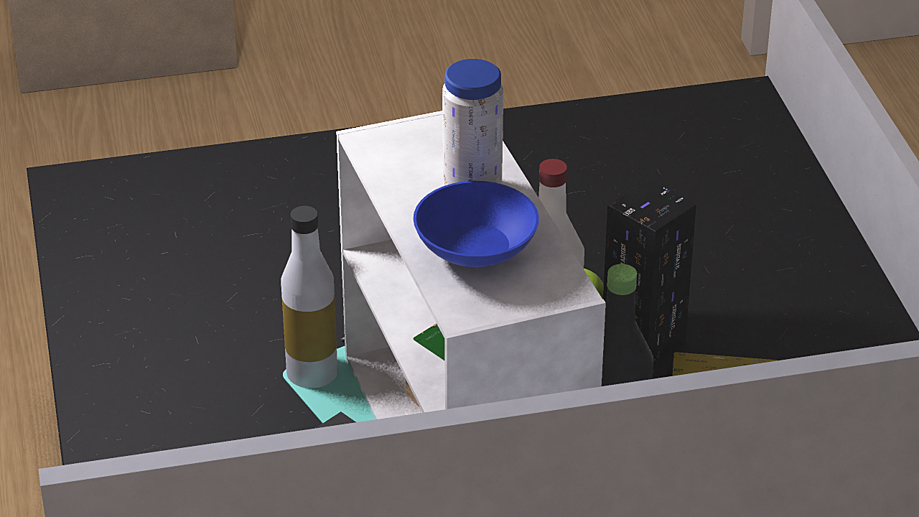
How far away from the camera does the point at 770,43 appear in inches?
124.21

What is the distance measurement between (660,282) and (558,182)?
216 mm

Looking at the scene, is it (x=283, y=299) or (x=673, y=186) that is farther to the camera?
(x=673, y=186)

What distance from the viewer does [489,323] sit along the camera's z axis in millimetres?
2248

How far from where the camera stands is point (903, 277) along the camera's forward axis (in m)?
2.774

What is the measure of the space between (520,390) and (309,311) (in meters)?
0.375

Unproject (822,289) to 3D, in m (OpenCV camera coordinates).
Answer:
(0.445, 0.038, 2.810)

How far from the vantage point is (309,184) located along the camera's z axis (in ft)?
9.785

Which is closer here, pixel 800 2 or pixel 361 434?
pixel 361 434

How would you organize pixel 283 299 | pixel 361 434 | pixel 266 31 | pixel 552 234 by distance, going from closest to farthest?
pixel 361 434, pixel 552 234, pixel 283 299, pixel 266 31

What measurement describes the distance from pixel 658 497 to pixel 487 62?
575 millimetres

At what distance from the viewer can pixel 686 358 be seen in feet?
8.754

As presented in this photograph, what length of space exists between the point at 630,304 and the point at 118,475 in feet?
2.352

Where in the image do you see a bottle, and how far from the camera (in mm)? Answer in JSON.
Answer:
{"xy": [309, 306], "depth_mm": 2587}

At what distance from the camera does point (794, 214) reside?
293.1 centimetres

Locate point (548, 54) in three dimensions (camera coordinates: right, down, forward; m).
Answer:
(0.169, -0.386, 4.331)

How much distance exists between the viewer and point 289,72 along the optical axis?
4282 millimetres

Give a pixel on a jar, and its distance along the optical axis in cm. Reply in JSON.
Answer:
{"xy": [472, 122], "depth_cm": 232.6}

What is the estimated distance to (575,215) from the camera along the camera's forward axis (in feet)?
9.613
